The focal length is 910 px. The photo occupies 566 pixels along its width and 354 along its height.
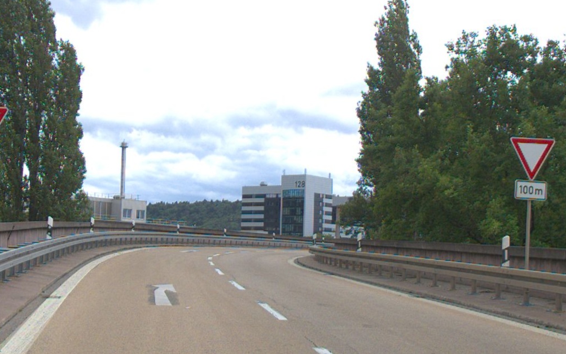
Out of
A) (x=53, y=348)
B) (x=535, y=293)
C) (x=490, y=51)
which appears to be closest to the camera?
(x=53, y=348)

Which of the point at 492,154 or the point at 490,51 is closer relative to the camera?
the point at 492,154

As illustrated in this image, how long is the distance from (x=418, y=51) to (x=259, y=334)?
47.2 m

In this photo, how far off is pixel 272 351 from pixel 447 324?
13.8 ft

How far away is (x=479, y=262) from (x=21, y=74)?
4225 cm

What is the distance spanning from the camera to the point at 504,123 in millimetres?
28123

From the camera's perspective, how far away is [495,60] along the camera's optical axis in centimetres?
2998

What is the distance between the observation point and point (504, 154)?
2679 centimetres

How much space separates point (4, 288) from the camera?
593 inches

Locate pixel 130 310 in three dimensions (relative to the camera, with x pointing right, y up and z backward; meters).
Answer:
(-2.38, -1.99, -14.05)

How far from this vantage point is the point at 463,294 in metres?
19.3

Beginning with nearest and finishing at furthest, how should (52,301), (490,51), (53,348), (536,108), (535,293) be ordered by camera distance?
(53,348)
(52,301)
(535,293)
(536,108)
(490,51)

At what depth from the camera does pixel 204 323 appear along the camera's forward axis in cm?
1273

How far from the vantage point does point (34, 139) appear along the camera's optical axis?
59.5m

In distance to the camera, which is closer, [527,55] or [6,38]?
[527,55]

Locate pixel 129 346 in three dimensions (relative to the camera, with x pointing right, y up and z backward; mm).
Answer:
(-1762, -1848, -10313)

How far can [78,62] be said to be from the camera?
60301 millimetres

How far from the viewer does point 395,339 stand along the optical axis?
11714mm

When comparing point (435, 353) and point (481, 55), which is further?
point (481, 55)

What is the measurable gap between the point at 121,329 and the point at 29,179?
53.2 metres

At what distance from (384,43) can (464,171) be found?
29.2m

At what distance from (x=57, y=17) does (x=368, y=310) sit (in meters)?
48.7

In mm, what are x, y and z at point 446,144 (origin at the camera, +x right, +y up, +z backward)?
(5616, 1062, -31890)
